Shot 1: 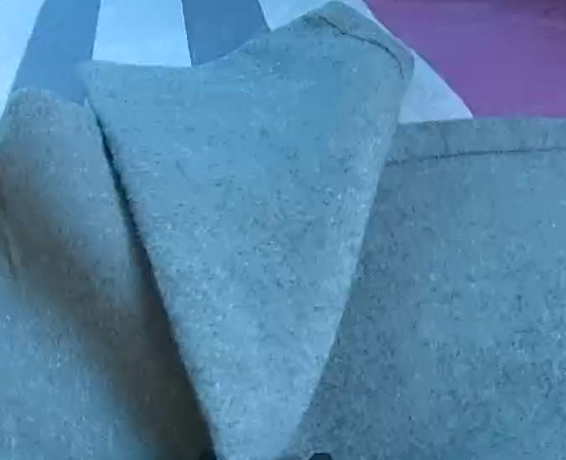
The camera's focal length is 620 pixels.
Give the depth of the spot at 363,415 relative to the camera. Approx. 6.1 in.
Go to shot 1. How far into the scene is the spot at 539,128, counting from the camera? Approx. 10.8 in.
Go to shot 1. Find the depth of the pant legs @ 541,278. Approx. 8.1 in.
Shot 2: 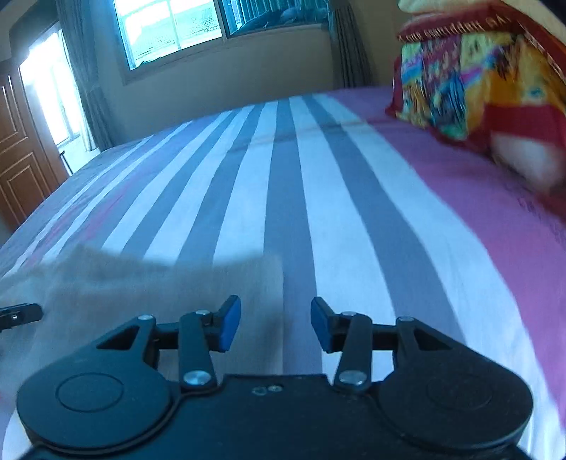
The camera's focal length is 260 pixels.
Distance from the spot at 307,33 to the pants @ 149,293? Approx. 80.2 in.
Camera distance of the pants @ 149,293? Approx. 9.1 in.
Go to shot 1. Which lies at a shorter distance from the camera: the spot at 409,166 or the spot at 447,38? The spot at 409,166.
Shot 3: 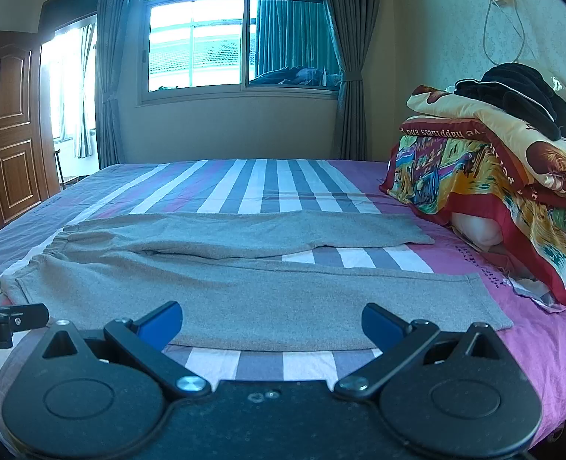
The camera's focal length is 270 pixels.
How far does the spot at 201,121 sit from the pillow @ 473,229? Approx. 79.6 in.
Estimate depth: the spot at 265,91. Approx. 79.3 in.
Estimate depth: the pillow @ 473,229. Approx. 21.6 in.
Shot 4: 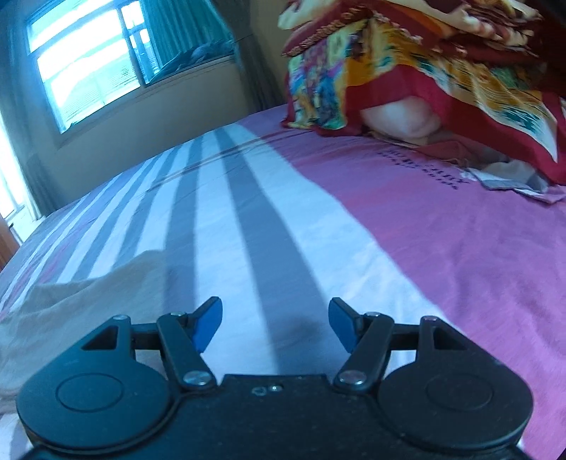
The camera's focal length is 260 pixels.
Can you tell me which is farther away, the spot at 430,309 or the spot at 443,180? The spot at 443,180.
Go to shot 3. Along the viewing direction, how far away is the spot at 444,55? Approx. 51.7 in.
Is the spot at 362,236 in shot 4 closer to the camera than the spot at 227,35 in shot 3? Yep.
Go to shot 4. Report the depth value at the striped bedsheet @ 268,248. Approx. 10.7 in.
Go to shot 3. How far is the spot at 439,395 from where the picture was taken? Approx. 1.9 in.
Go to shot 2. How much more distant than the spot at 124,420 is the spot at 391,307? Approx. 5.9 in.
